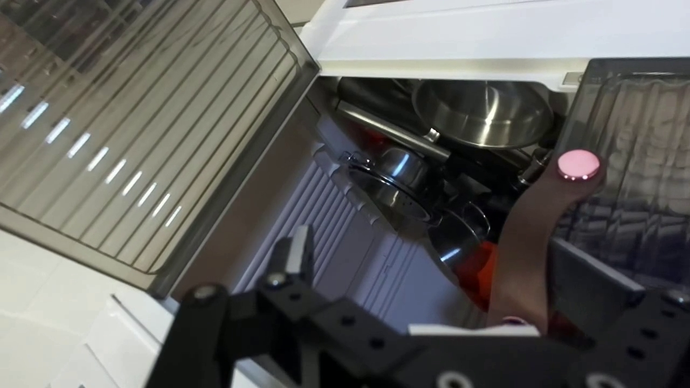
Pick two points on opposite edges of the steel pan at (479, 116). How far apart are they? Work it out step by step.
Physical size ≈ 9.9 cm
Edge pixels: (417, 114), (554, 116)
Size in pixels = √((554 - 417)² + (116 - 114)²) = 137 px
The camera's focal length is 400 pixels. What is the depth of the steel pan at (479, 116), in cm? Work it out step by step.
Distance from the camera = focal length × physical size / size in pixels = 400 × 9.9 / 137 = 28.9 cm
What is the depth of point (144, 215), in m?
0.246
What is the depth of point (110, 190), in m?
0.228
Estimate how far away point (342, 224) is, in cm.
47.1
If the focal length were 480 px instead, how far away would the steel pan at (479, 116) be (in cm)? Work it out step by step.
Distance from the camera = focal length × physical size / size in pixels = 480 × 9.9 / 137 = 34.7 cm
